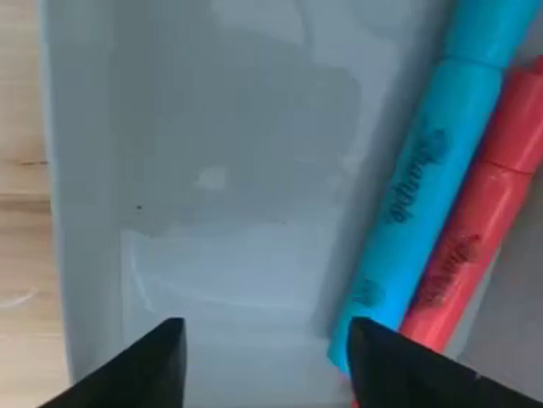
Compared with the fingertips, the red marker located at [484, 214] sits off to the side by 6 centimeters right.
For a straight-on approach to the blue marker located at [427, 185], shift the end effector 4 centimeters right and 3 centimeters up.
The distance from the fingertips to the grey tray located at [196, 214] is 4 centimeters.
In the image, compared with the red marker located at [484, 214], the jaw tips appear lower.
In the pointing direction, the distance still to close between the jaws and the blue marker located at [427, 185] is 3 centimeters.
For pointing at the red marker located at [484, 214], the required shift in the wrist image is up.
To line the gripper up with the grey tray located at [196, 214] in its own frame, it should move 2 centimeters left and 2 centimeters up.
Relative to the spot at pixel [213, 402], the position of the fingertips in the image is higher.
